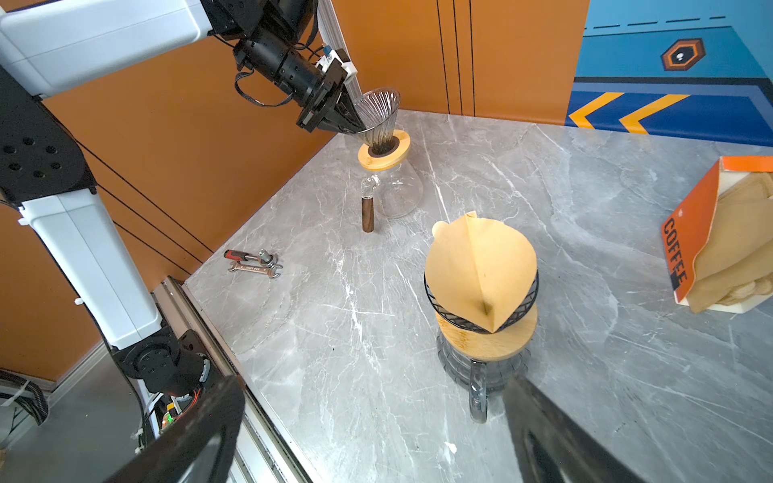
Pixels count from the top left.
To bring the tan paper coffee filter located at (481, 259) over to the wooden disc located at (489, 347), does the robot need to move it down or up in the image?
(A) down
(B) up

A

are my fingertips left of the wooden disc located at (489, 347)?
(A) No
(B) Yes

B

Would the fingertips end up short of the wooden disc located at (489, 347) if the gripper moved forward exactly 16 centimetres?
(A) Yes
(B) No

B

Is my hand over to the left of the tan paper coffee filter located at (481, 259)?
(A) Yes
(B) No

A

